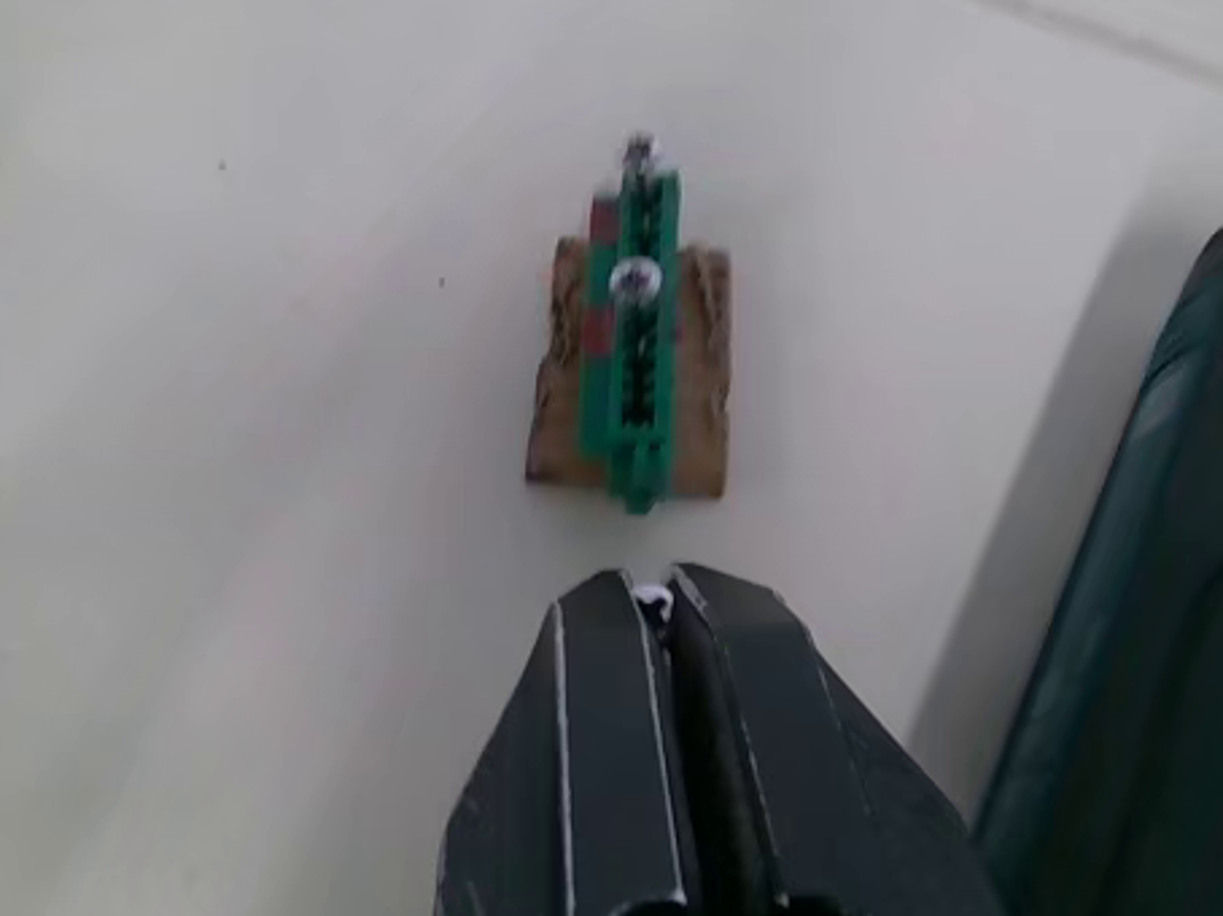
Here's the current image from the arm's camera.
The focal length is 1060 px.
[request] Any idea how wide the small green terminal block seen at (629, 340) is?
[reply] 1.3 cm
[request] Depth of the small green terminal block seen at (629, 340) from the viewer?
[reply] 14.1 cm
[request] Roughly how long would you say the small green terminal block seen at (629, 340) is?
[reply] 5.2 cm
